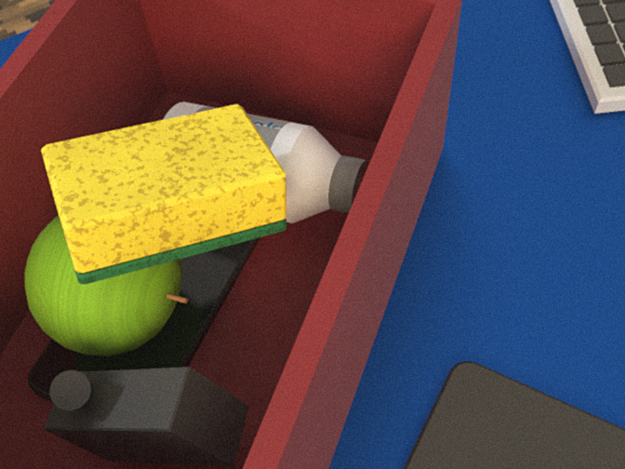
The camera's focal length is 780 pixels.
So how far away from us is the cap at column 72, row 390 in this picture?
32.9 cm.
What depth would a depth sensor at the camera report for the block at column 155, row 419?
31.5 cm.
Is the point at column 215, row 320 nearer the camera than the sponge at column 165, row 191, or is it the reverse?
The sponge at column 165, row 191.
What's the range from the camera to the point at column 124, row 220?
31.9 cm.
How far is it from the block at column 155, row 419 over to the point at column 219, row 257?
14.0 cm.
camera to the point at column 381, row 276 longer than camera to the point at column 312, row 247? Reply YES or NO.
NO.
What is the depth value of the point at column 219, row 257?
44.1 cm.
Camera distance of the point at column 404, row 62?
42.7 cm.
